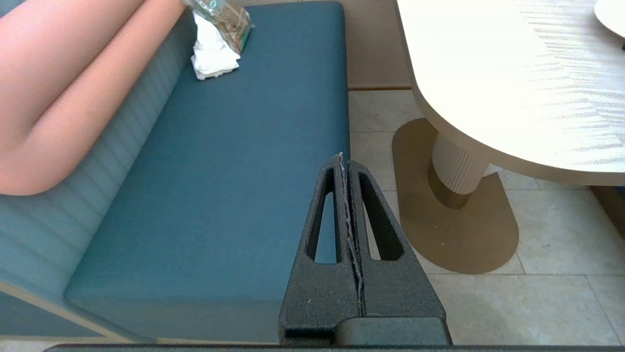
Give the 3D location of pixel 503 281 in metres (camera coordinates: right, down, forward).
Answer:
(0.547, 0.291, 0.915)

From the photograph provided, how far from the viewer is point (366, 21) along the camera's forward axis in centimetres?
120.8

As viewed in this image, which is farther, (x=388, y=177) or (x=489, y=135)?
(x=388, y=177)

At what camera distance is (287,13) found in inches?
43.66

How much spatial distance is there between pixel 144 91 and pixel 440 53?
0.664 m

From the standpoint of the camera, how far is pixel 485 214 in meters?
1.018

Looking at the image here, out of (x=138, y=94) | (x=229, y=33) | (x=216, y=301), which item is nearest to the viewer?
(x=216, y=301)

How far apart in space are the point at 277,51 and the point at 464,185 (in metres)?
0.678

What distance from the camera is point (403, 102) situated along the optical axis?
4.524ft

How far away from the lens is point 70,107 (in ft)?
1.696

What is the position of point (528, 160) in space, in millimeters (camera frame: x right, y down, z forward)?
(204, -19, 301)

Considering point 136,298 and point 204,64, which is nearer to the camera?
point 136,298

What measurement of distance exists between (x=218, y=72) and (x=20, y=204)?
57.7cm

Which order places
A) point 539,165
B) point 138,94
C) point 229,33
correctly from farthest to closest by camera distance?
point 229,33, point 138,94, point 539,165

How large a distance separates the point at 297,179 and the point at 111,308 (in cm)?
39.5

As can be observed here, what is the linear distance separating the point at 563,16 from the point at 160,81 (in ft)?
2.748

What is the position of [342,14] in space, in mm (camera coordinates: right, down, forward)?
(102, -576, 1110)

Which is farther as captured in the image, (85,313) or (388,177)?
(388,177)

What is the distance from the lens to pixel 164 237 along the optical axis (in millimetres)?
572

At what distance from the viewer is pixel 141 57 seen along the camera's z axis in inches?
25.78

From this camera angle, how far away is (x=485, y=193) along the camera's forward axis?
1.068 metres

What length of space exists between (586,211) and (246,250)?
3.673 feet

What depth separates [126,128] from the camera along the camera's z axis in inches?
27.28
